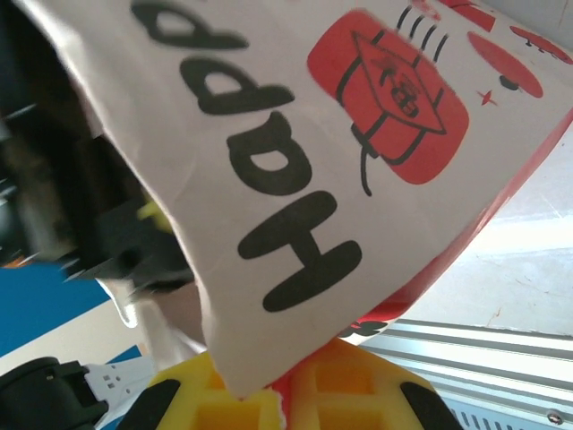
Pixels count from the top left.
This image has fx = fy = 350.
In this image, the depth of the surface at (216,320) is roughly 0.06 meters.
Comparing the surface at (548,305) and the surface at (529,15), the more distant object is the surface at (548,305).
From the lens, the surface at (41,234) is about 0.11 meters away.
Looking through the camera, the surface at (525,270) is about 0.27 meters away.
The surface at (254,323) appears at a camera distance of 0.06 meters.
